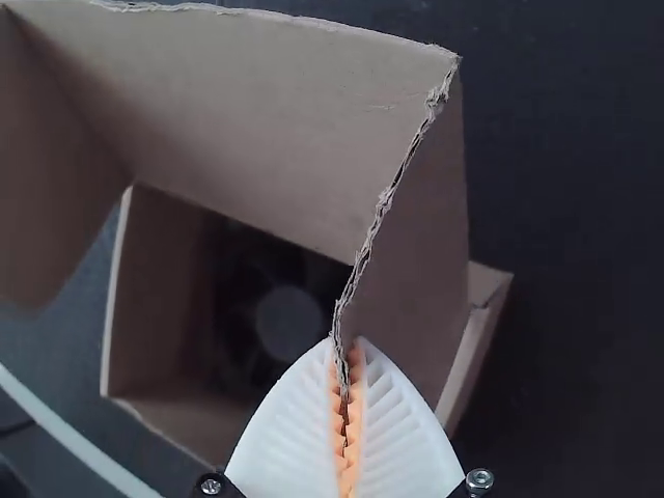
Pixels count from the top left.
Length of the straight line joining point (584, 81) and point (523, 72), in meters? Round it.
0.03 m
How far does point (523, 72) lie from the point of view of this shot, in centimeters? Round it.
26 cm
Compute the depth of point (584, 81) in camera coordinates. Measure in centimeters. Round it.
25 cm
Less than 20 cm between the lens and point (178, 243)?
no
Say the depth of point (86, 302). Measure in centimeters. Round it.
41 cm
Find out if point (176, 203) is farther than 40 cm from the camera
no
